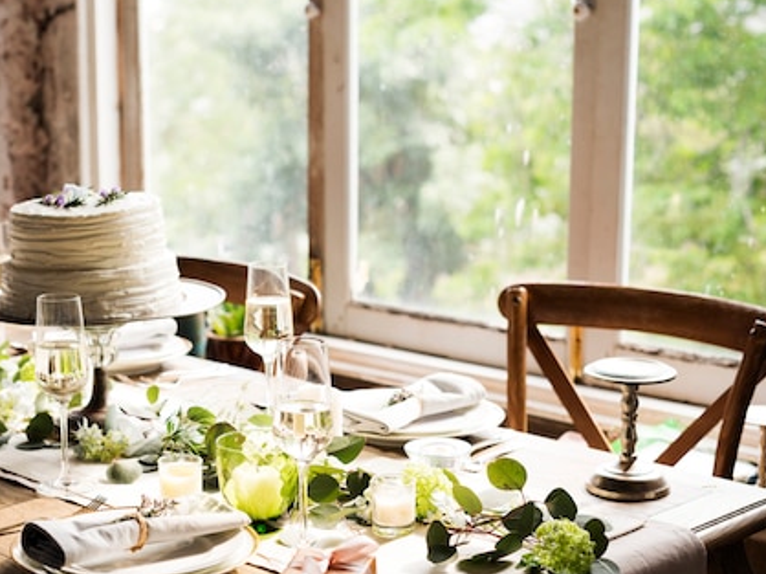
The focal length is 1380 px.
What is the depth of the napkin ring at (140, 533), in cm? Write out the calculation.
Edge pixels: (140, 512), (137, 551)
Real span ≈ 3.9 cm
Apparent span = sqrt((140 - 137)^2 + (551 - 512)^2) = 39 px
Distance = focal length * real span / apparent span = 1380 * 3.9 / 39 = 138.0 cm
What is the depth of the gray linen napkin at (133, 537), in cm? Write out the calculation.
Edge pixels: (22, 549), (247, 517)
Real span ≈ 23.1 cm
Apparent span = sqrt((247 - 22)^2 + (549 - 517)^2) = 227 px
Distance = focal length * real span / apparent span = 1380 * 23.1 / 227 = 140.4 cm
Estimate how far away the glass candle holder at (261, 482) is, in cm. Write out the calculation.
Edge pixels: (256, 430), (256, 522)
Real span ≈ 10.4 cm
Apparent span = 522 - 430 = 92 px
Distance = focal length * real span / apparent span = 1380 * 10.4 / 92 = 156.0 cm
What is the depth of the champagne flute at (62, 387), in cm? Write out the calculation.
Edge pixels: (57, 294), (69, 487)
Real span ≈ 23.1 cm
Apparent span = sqrt((69 - 57)^2 + (487 - 294)^2) = 193 px
Distance = focal length * real span / apparent span = 1380 * 23.1 / 193 = 165.2 cm
